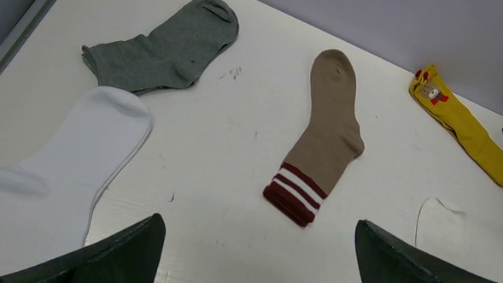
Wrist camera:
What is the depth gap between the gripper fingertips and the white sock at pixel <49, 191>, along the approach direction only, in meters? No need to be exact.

0.13 meters

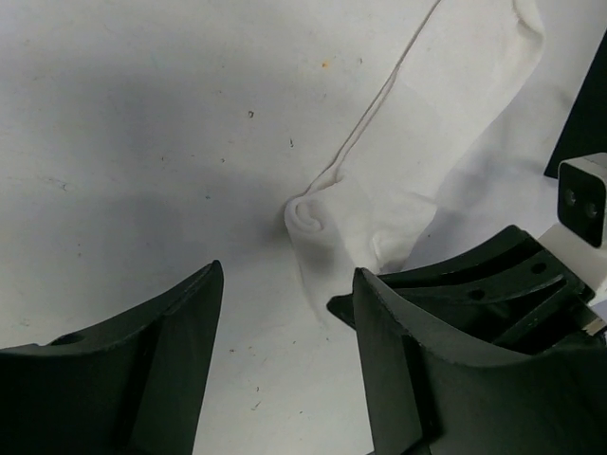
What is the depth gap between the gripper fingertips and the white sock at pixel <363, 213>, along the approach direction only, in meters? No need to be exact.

0.07 meters

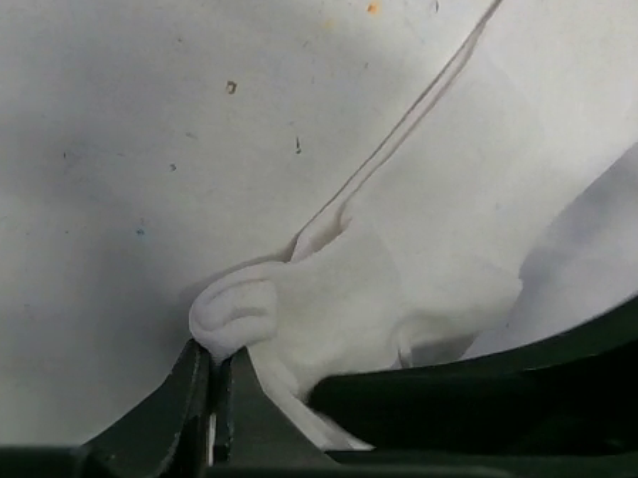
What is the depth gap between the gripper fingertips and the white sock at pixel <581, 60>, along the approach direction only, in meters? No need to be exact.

0.10 meters

